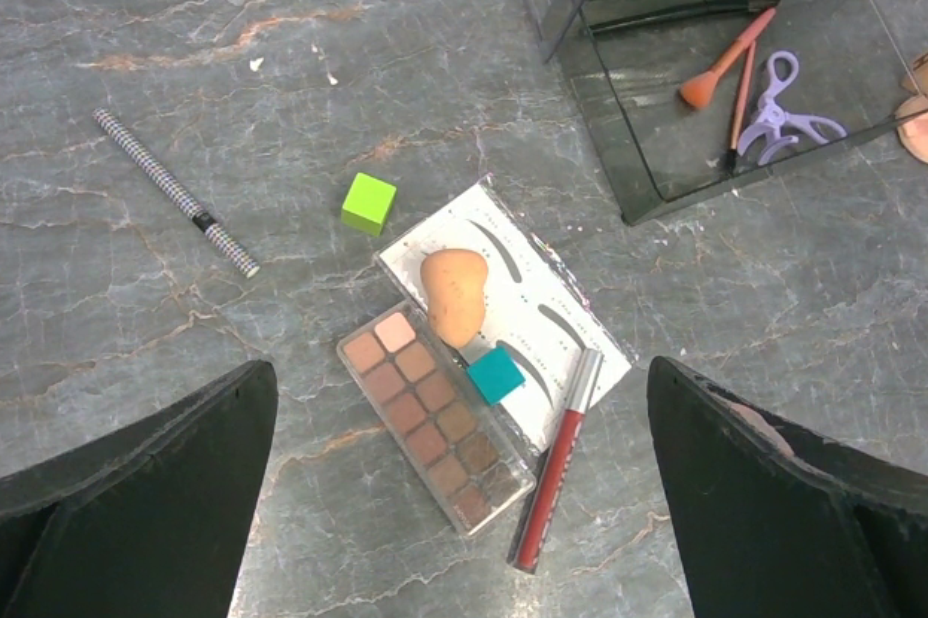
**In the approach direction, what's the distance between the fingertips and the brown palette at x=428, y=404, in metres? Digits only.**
0.104

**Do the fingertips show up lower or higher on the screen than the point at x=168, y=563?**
higher

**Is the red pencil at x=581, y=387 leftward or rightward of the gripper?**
right

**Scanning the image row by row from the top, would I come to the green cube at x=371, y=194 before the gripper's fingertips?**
yes

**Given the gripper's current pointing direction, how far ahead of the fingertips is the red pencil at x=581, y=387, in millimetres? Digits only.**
118

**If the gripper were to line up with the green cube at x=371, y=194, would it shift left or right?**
left

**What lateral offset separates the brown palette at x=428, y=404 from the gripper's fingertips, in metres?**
left: 0.020

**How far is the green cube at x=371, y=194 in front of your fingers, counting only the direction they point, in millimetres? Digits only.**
198

